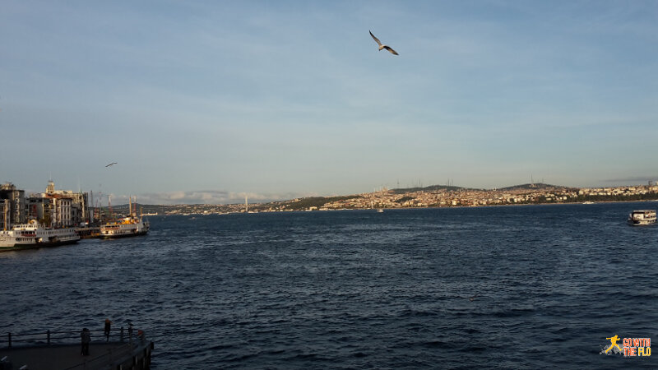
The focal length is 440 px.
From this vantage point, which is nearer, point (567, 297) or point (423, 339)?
point (423, 339)

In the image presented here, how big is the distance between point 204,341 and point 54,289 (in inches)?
1319

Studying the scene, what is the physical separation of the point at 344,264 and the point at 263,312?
1142 inches

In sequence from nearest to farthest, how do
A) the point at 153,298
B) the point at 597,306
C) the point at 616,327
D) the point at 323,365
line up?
the point at 323,365
the point at 616,327
the point at 597,306
the point at 153,298

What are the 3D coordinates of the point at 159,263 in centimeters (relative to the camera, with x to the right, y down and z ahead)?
(-2903, 1349, 7631)

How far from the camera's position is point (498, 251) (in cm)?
7756

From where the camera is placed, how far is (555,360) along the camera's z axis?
2567 cm

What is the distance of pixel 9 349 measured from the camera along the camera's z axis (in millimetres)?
24391

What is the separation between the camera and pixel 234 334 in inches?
1288

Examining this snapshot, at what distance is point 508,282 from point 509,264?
565 inches

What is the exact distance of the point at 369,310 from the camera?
38000mm

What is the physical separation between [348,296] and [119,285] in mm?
30305

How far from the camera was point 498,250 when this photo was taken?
78.9 m

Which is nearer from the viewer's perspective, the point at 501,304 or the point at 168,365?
the point at 168,365

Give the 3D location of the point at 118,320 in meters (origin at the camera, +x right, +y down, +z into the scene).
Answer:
(-17.76, 11.39, 37.41)

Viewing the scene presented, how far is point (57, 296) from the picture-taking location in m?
49.7

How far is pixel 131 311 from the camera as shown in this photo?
40.8m

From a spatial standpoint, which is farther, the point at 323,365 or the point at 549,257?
the point at 549,257

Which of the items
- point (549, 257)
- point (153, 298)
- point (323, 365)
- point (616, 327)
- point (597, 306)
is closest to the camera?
point (323, 365)

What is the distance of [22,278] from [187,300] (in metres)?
35.7

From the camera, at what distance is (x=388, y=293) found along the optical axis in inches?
1768

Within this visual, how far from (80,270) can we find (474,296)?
2414 inches

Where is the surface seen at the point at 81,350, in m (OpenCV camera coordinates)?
(-13.00, 8.71, 23.36)
